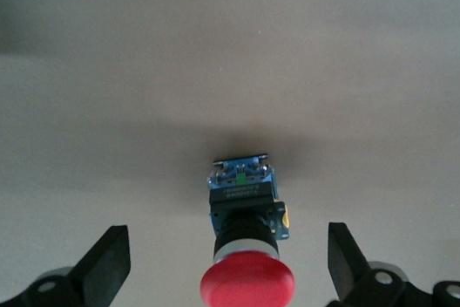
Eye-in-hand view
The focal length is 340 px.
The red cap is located 3.5 cm from the end effector's fingertips.
